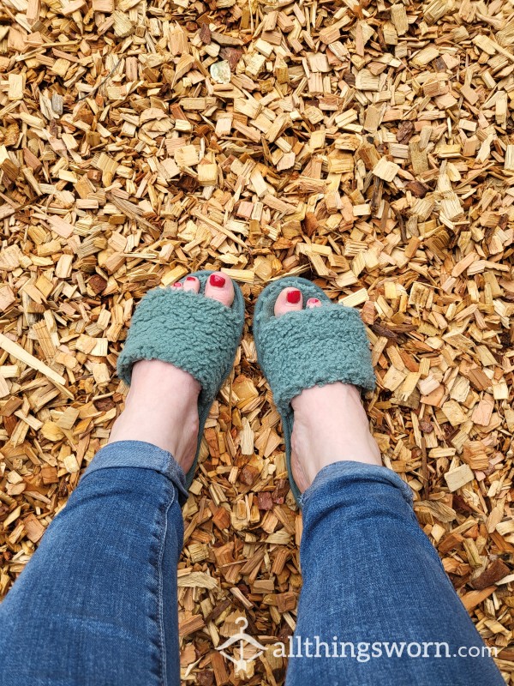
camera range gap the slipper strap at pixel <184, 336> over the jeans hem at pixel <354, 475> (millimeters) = 135
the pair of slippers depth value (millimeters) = 748
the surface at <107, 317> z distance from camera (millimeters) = 761
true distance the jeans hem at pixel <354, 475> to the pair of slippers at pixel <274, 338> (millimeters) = 192
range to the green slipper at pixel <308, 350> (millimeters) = 747
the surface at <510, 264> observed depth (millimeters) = 776
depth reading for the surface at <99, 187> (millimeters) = 772
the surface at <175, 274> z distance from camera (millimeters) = 770
